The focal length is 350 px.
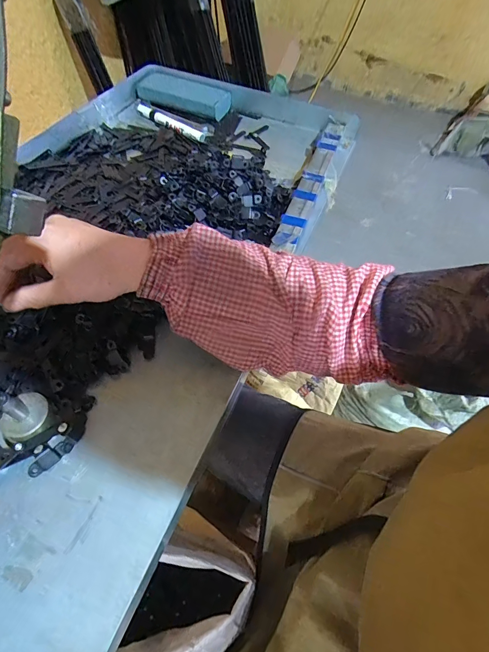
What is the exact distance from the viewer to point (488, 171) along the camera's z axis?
1.952 m

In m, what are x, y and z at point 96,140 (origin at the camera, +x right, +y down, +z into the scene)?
(-0.228, -0.285, 0.540)

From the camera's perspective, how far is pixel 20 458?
0.291 metres

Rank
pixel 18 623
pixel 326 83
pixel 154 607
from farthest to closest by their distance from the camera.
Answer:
pixel 326 83, pixel 154 607, pixel 18 623

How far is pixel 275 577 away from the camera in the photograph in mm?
480

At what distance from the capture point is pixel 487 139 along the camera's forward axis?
6.502 ft

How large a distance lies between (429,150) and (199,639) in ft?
8.072

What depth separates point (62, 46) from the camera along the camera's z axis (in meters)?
1.199

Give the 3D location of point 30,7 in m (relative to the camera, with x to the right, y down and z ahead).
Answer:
(-0.643, -0.957, 1.056)

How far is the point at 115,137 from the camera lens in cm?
55.8

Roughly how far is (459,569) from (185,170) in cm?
48.9

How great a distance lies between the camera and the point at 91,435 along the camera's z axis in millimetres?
304

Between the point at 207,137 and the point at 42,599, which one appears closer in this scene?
the point at 42,599

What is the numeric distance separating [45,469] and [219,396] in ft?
0.511

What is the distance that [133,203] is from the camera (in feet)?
1.480

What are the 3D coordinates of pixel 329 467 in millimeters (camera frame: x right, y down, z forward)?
(112, 187, 463)

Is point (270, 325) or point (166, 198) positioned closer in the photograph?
point (270, 325)

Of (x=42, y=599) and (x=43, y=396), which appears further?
(x=43, y=396)

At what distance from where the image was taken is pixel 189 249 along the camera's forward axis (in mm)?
300

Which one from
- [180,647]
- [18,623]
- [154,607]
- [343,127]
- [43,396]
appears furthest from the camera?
[154,607]

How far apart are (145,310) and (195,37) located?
1.312 meters

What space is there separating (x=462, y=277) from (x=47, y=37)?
1493mm

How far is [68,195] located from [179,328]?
0.861 ft
